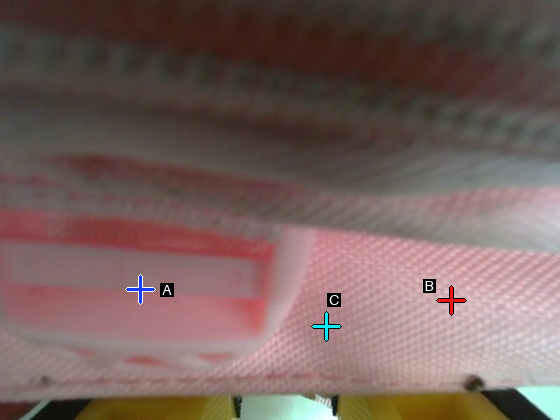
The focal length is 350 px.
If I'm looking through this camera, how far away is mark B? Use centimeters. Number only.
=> 6.1
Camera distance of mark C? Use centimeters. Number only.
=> 6.1
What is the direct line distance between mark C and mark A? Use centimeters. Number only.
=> 3.2
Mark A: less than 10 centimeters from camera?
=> yes
